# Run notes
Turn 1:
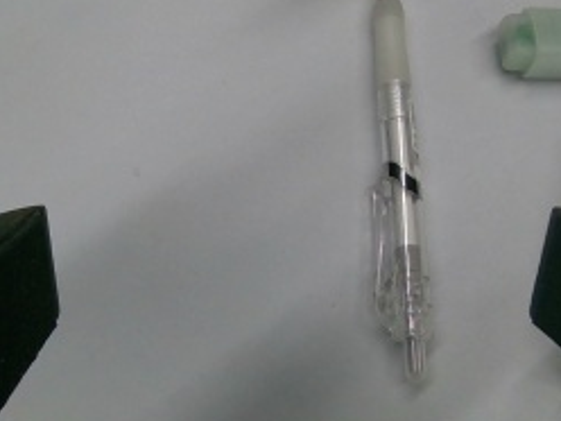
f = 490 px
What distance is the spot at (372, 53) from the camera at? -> 18.9 cm.
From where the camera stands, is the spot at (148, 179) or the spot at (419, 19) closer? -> The spot at (148, 179).
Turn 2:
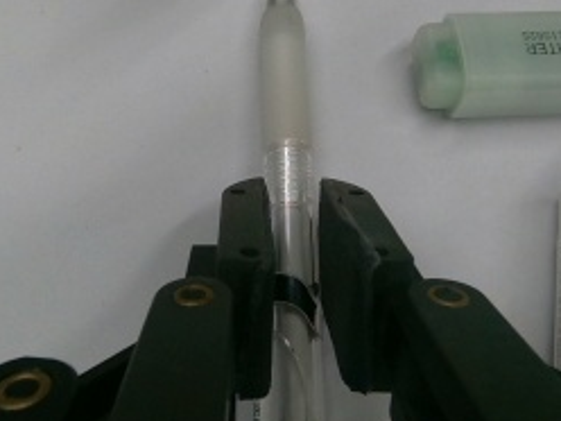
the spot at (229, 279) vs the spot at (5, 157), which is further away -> The spot at (5, 157).
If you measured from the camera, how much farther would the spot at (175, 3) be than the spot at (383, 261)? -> 6.1 cm.
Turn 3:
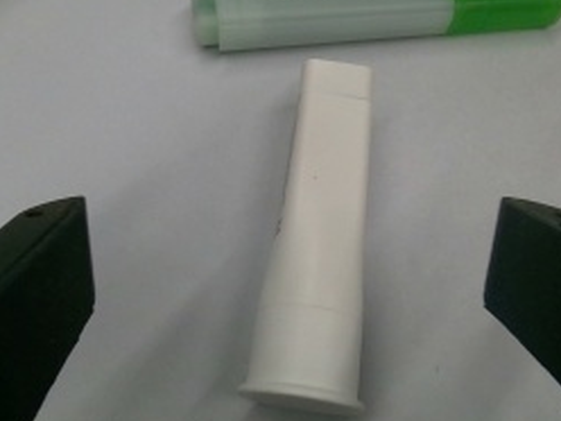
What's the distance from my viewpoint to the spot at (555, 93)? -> 16.3 cm.
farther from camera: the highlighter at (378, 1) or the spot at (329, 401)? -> The highlighter at (378, 1).
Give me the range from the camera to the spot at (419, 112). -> 15.7 cm.
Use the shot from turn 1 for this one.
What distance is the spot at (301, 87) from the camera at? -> 18.4 cm.
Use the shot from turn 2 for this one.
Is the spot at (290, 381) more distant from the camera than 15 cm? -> No.
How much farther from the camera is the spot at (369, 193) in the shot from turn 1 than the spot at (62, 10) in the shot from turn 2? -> 3.0 cm.
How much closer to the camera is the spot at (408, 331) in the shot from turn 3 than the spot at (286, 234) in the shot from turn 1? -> 3.3 cm.
